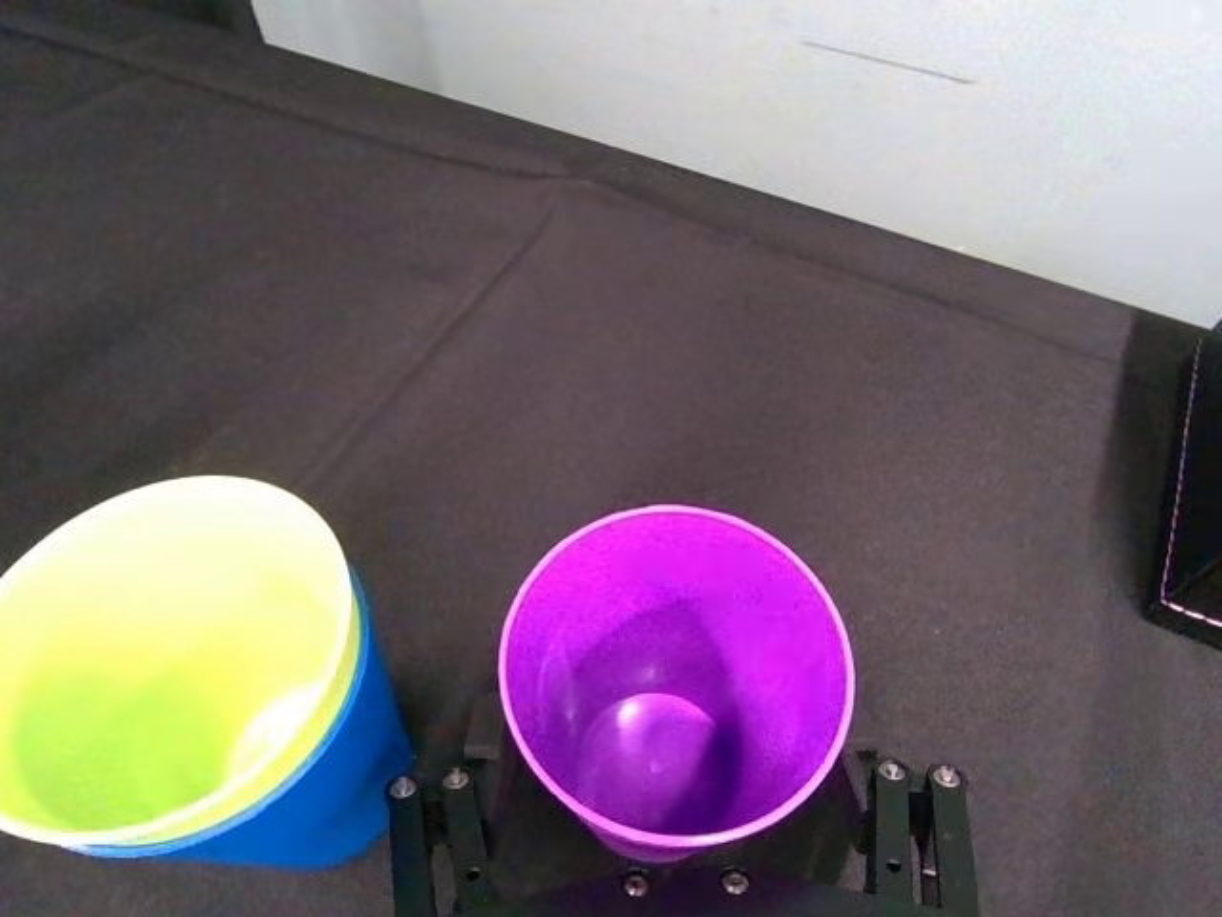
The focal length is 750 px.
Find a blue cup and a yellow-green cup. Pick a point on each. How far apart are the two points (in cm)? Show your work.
Blue cup: at (325, 816), depth ≈ 14.6 cm
Yellow-green cup: at (180, 625), depth ≈ 16.0 cm
Gap in the image plane ≈ 5.0 cm
Depth gap = 16.0 - 14.6 = 1.4 cm
Total distance = sqrt(gap in the image plane^2 + depth gap^2) = sqrt(5.0^2 + 1.4^2) = 5.2 cm
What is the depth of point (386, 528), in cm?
24.6
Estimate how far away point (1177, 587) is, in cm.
21.7
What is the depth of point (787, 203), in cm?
35.1
